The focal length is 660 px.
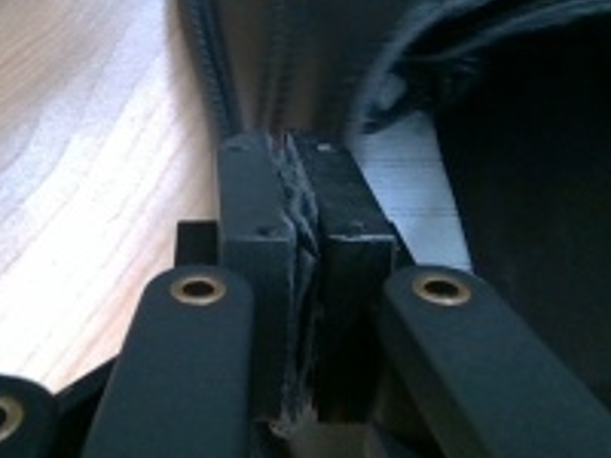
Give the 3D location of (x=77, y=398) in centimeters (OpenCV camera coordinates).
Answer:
(-2.3, 1.7, 6.6)

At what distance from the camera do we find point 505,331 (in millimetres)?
71

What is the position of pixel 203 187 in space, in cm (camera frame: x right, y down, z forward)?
(-3.0, -1.2, 19.2)

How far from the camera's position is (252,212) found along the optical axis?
0.281 ft

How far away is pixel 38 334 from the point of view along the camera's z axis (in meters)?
0.164

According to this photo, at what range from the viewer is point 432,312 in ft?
0.240

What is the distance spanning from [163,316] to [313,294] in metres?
0.024

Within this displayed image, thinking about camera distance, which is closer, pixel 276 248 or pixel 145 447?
pixel 145 447

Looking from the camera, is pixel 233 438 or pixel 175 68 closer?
pixel 233 438

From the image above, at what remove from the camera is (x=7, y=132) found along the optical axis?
0.172m

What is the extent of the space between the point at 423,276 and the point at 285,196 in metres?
0.021

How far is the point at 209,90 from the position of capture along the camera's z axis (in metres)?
0.197

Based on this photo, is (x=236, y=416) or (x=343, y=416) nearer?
(x=236, y=416)

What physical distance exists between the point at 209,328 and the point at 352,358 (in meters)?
0.026

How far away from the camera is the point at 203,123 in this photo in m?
0.197

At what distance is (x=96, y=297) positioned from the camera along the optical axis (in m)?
0.172

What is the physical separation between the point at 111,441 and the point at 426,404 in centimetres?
3.0

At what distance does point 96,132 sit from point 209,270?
0.394ft

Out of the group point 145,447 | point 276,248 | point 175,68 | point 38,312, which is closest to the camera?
point 145,447

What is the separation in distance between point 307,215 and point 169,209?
10.5cm

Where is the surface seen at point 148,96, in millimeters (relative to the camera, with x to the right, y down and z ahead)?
(-47, -40, 192)

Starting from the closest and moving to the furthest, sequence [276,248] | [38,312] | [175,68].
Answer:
[276,248] → [38,312] → [175,68]

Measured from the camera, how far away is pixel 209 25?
0.645 ft
